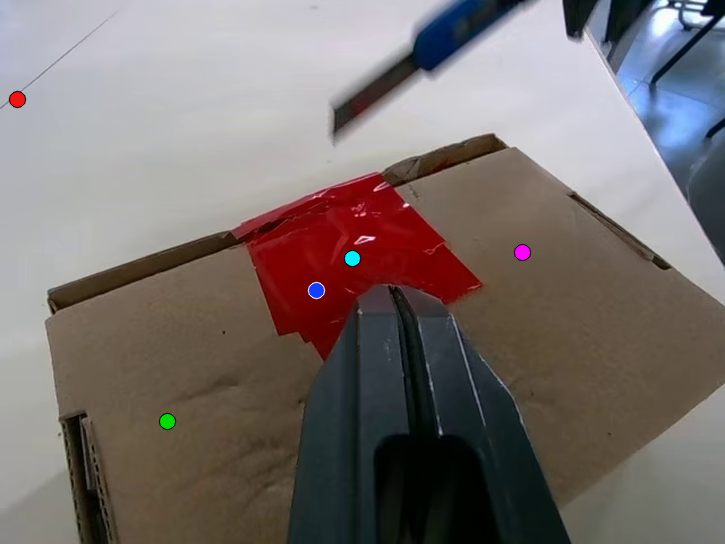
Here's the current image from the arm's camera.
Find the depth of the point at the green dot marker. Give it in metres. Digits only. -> 0.09
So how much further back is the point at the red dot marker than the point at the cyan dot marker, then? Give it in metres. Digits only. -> 0.17
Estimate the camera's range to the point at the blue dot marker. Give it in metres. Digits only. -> 0.11
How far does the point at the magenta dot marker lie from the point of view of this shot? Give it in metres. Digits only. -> 0.13
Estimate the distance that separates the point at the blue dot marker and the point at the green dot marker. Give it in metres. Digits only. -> 0.04
